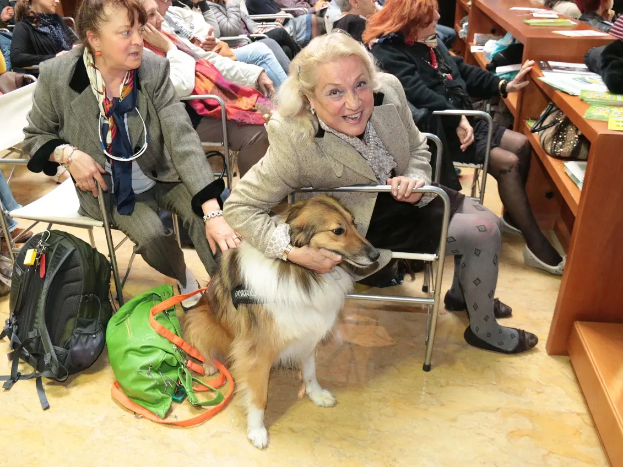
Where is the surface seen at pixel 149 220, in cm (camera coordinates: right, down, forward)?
(-67, -6, 221)

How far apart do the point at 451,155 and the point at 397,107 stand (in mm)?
966

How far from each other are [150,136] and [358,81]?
0.94 metres

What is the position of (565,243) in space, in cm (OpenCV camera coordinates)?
(142, 6, 298)

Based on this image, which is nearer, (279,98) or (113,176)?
(279,98)

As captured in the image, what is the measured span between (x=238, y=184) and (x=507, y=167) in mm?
1602

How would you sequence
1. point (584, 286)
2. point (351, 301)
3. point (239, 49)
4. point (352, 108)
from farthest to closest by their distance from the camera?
1. point (239, 49)
2. point (351, 301)
3. point (584, 286)
4. point (352, 108)

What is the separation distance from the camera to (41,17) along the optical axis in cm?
386

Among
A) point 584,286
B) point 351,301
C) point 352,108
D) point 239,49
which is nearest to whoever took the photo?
point 352,108

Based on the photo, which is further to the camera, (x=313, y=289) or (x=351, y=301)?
(x=351, y=301)

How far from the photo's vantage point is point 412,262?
2.69 metres

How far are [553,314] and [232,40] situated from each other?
3192 millimetres

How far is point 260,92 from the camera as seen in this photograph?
3194mm

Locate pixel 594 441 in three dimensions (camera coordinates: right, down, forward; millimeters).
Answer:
(945, 695, 1781)

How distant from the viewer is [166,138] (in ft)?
7.15

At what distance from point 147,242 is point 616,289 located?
1.82 metres

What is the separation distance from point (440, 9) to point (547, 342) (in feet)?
18.2

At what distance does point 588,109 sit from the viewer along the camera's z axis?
1979 mm

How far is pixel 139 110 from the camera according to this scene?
2.12 metres

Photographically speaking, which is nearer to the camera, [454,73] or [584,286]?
[584,286]

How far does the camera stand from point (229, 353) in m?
1.98

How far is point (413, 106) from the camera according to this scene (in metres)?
2.60

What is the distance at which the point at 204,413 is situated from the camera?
76.1 inches
